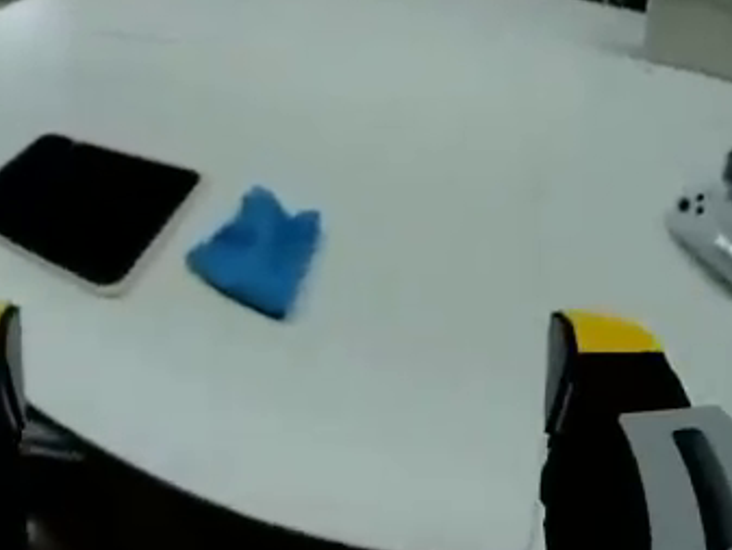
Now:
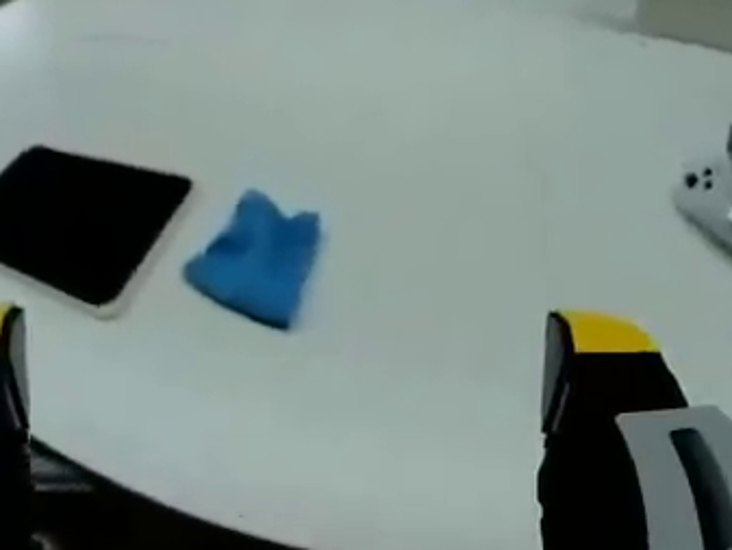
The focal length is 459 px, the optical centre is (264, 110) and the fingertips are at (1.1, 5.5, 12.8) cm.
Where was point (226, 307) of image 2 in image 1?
[227, 296]
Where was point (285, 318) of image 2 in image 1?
[284, 310]
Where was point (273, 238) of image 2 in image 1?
[275, 234]
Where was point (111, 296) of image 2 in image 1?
[117, 277]
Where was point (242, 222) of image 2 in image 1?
[246, 217]
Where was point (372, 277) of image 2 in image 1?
[368, 276]
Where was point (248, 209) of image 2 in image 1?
[253, 205]
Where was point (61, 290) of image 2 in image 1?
[68, 269]
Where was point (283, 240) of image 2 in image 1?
[285, 236]
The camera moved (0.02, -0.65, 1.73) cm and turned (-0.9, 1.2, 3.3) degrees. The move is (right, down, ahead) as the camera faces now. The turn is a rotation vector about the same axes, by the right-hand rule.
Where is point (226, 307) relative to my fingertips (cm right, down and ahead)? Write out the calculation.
Match in image 1: (227, 296)
Lens distortion: too large to triangulate
Depth ≈ 30.5 cm
Right of the camera ≈ -2.7 cm
Down from the camera ≈ 14.0 cm
From the fingertips = (right, down, depth) - fingertips = (-2.7, 14.0, 30.5) - (1.1, 5.5, 12.8) = (-3.8, 8.5, 17.7) cm
Would closing now pinch that exact spot? no
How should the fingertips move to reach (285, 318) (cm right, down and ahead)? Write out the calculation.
Match in image 1: (284, 310)
Lens distortion: too large to triangulate
Depth ≈ 28.3 cm
Right of the camera ≈ 1.4 cm
Down from the camera ≈ 13.8 cm
From the fingertips = (right, down, depth) - fingertips = (1.4, 13.8, 28.3) - (1.1, 5.5, 12.8) = (0.3, 8.3, 15.5) cm
Would closing now pinch that exact spot? no
